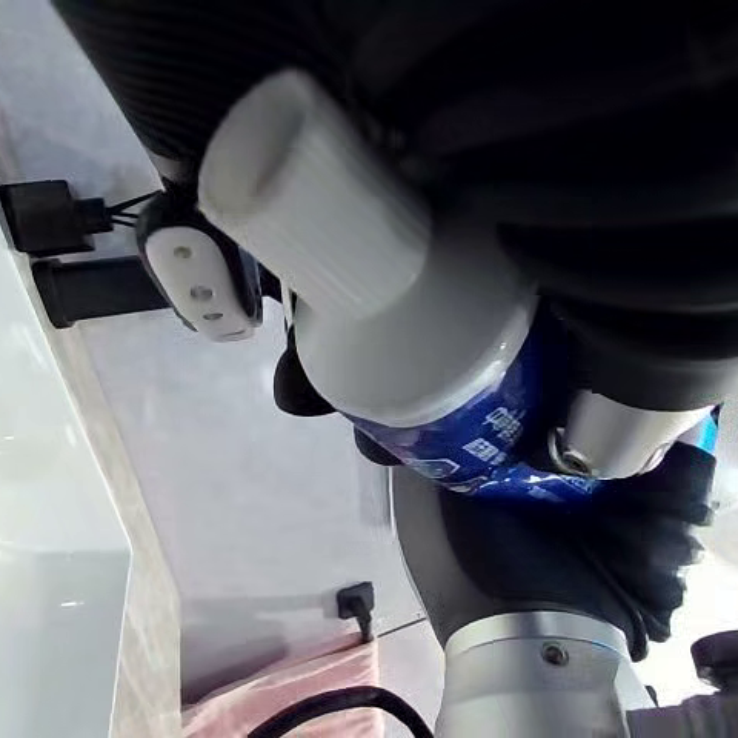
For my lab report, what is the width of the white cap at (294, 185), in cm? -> It measures about 1.8 centimeters.
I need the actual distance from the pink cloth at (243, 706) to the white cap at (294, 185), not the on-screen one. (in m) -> Just about 0.711 meters.
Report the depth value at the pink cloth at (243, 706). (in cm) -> It's roughly 58.5 centimeters from the lens.
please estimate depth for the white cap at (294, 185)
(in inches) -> Maybe 2.1 inches.
